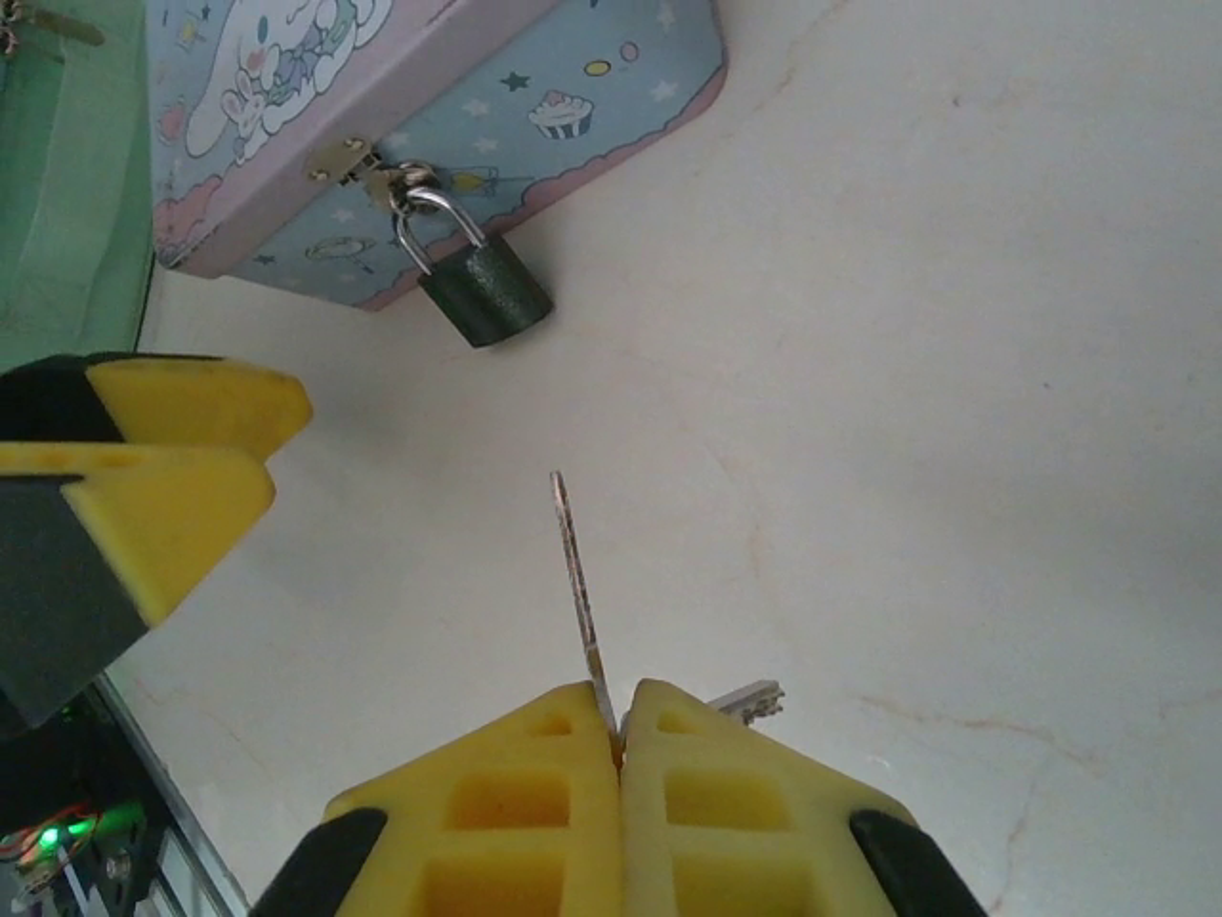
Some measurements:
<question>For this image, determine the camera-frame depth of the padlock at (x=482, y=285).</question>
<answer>0.216 m</answer>
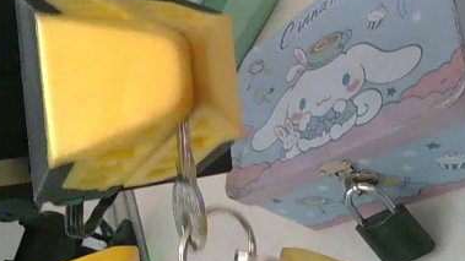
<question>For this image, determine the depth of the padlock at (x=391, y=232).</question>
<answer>0.261 m</answer>
